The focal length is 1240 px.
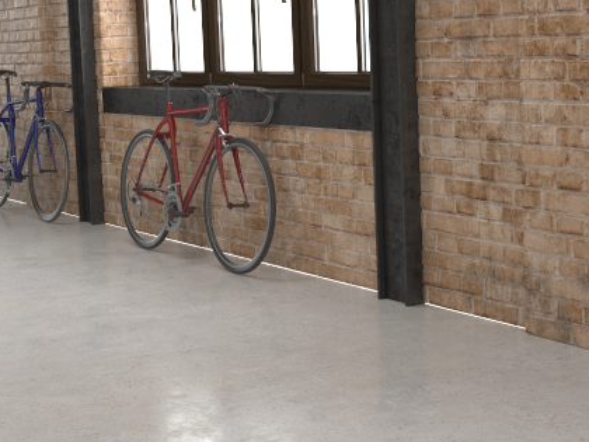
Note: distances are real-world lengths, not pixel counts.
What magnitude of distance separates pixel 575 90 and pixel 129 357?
1947 millimetres

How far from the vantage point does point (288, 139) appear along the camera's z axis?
20.6 feet

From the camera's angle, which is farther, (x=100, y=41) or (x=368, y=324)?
(x=100, y=41)

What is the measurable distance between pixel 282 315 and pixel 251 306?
241 millimetres

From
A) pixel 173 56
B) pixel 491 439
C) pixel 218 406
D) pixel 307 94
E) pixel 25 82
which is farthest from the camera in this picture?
pixel 25 82

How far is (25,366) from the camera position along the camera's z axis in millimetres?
4694

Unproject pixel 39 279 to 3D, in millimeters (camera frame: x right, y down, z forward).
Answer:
(-1314, 302, 6422)

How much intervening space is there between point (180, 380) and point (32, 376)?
565mm

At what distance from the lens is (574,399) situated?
4022mm

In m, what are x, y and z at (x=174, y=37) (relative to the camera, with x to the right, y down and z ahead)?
(-0.76, -1.16, 7.78)

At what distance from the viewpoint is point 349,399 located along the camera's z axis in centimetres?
412

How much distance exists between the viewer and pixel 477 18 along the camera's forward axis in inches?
196

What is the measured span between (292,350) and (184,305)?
1019 mm

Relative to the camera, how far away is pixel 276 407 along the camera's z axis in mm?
4057

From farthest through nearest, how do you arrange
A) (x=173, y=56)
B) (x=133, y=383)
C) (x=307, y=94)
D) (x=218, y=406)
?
(x=173, y=56) > (x=307, y=94) > (x=133, y=383) > (x=218, y=406)

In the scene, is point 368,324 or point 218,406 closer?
point 218,406

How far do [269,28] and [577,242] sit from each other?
2.77 m

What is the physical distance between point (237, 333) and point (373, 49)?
139 centimetres

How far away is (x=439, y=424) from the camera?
382cm

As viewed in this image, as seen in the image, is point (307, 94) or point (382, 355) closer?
point (382, 355)

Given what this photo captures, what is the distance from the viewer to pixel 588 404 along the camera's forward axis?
13.0ft

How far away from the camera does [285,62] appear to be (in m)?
6.73

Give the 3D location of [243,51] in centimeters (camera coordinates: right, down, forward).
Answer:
(-29, -98, 709)
